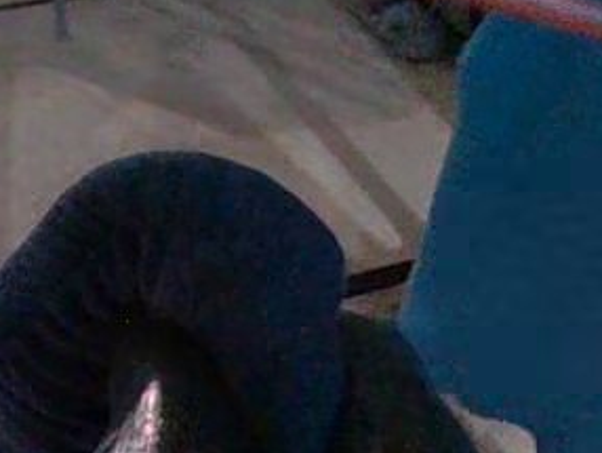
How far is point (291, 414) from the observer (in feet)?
0.223

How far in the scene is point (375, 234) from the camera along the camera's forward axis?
1.070 m

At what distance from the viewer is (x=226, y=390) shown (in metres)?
0.069

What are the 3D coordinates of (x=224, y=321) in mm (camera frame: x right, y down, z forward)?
(-7, 8, 72)

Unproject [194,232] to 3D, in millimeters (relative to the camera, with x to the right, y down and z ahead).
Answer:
(-10, 1, 76)

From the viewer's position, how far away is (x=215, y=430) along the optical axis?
0.064 metres

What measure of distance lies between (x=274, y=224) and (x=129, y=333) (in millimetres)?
17

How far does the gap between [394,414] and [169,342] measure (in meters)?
0.020

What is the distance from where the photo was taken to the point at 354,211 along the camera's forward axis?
1.094m

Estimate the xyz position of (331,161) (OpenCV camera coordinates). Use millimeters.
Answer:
(38, -85, 1153)

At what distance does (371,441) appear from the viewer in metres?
0.066

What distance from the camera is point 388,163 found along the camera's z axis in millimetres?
1168

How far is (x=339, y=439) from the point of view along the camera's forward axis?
0.067 meters

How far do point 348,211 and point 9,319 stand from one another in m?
1.005

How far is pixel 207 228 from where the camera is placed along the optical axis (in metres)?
0.076
